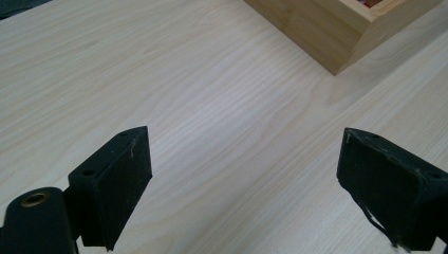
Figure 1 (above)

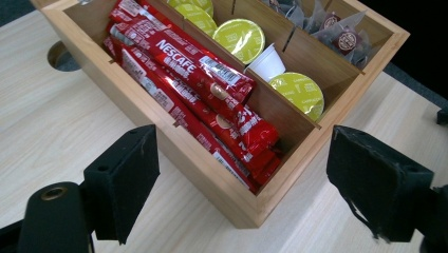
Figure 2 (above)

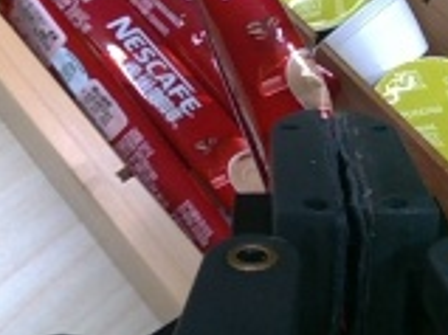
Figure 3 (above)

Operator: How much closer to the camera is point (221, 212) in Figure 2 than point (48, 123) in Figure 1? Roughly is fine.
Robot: 39 mm.
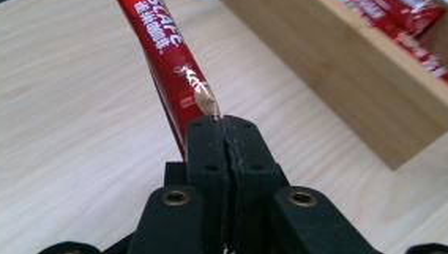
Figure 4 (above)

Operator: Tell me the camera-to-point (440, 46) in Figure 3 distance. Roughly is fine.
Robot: Roughly 238 mm.
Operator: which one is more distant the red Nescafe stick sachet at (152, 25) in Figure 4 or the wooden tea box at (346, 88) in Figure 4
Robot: The wooden tea box.
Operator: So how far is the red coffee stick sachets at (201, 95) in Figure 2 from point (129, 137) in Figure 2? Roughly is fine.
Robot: Roughly 86 mm.
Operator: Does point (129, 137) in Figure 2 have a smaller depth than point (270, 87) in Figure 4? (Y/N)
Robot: Y.
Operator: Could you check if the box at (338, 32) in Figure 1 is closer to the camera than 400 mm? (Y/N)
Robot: Y.
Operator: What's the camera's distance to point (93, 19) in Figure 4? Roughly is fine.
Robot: Roughly 317 mm.
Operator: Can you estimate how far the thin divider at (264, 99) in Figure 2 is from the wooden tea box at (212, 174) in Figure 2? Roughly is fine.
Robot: Roughly 79 mm.
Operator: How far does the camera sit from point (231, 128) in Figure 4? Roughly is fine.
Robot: Roughly 106 mm.
